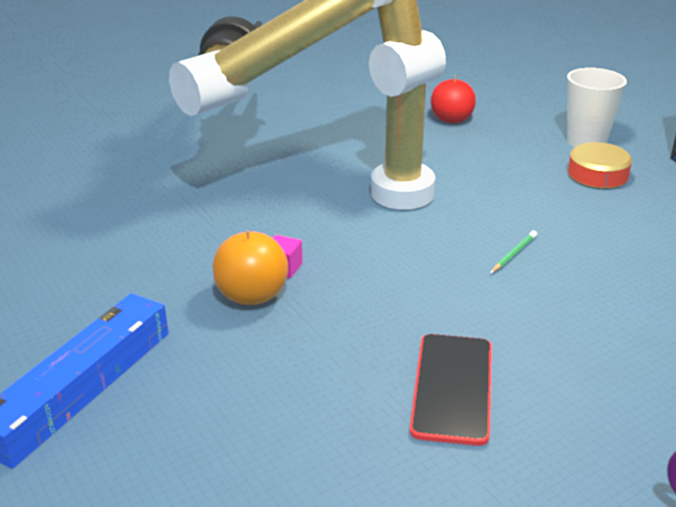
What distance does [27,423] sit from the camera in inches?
30.60

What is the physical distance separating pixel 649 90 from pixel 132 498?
1.15 meters

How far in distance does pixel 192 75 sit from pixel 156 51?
27.33 inches

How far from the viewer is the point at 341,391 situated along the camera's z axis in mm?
857

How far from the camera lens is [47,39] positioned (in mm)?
1723

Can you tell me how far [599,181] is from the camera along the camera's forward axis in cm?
119.1

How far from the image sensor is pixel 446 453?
30.90 inches

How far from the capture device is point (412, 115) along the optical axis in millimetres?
1097

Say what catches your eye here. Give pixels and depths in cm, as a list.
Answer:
- phone (452, 390): 84.4 cm
- box (67, 380): 81.4 cm

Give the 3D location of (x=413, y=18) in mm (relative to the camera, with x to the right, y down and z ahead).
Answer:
(91, -283, 1049)

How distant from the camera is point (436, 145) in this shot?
1321 mm

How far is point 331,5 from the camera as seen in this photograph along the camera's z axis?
1030mm

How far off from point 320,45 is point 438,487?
1124 millimetres

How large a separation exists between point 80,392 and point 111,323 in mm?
83

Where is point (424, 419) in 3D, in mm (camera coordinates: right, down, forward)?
(80, 155, 810)
